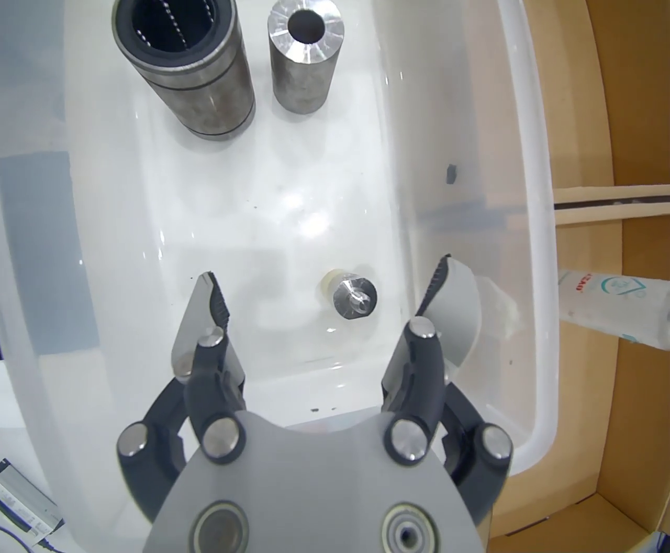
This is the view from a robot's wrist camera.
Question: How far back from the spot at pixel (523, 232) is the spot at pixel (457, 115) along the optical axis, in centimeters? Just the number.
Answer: 2.2

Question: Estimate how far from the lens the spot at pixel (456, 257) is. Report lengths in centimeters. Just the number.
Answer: 13.7

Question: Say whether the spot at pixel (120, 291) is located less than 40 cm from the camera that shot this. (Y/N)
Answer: Y

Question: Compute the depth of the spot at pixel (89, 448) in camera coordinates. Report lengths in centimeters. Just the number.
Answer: 16.8

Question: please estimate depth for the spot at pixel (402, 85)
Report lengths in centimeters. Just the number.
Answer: 15.7

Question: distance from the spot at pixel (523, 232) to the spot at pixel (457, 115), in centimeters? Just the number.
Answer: 6.6

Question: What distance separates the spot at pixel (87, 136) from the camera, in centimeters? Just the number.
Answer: 15.0

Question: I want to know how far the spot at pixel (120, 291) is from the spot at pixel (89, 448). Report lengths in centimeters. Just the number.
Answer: 12.5

